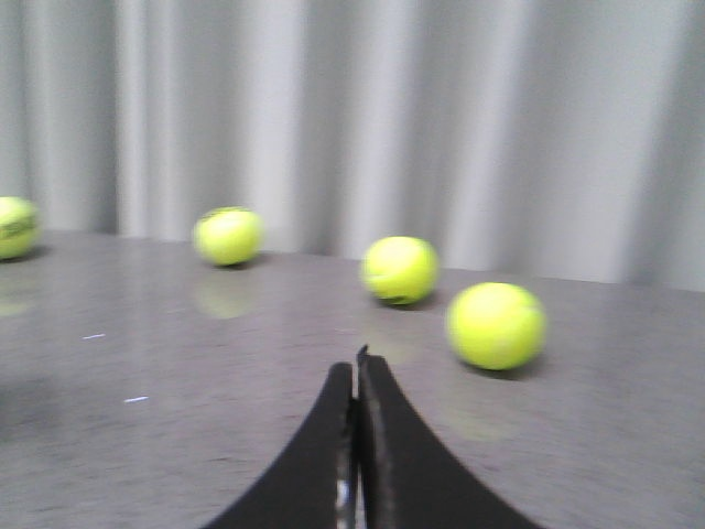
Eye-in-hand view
Query: Of the point at x=669, y=133 and the point at x=54, y=338, which one is farther from the camera? Answer in a sentence.
Result: Comparing how far the point at x=54, y=338 and the point at x=669, y=133 are from the camera, the farther is the point at x=669, y=133.
Query: distance the point at x=354, y=456 and the point at x=54, y=338
Answer in a sentence.
Result: The distance of the point at x=354, y=456 from the point at x=54, y=338 is about 42.0 cm.
Query: Is it more than 200 cm from the camera to the point at x=212, y=85?
Result: no
Query: Which sits in front relative to the camera, the point at x=66, y=381 or the point at x=672, y=285? Answer in a sentence.
Result: Between the point at x=66, y=381 and the point at x=672, y=285, the lens is nearest to the point at x=66, y=381.
Query: Which of the point at x=354, y=456 or the point at x=389, y=219 is the shorter distance from the camera? Answer in a sentence.
Result: Of the point at x=354, y=456 and the point at x=389, y=219, the camera is closer to the point at x=354, y=456.
